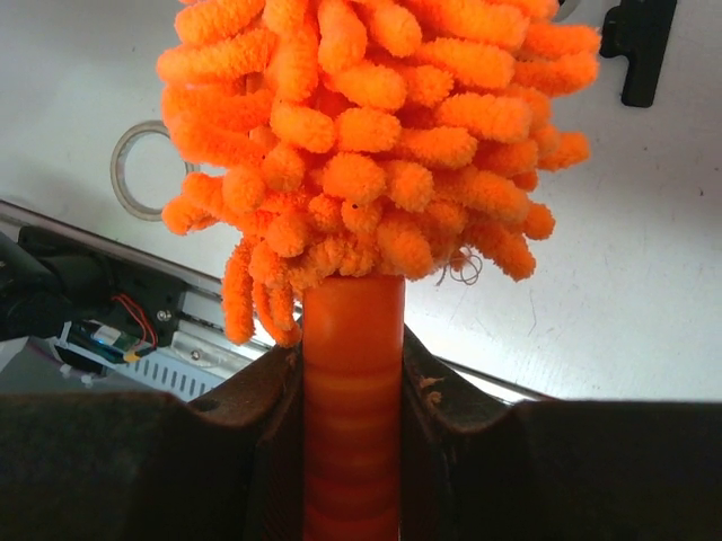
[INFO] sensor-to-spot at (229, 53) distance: 9.0 cm
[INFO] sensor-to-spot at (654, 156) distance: 33.1 cm
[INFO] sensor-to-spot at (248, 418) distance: 7.3 cm
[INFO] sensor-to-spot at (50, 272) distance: 35.4 cm
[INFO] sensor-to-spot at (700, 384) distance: 33.9 cm
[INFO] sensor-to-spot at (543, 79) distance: 9.9 cm
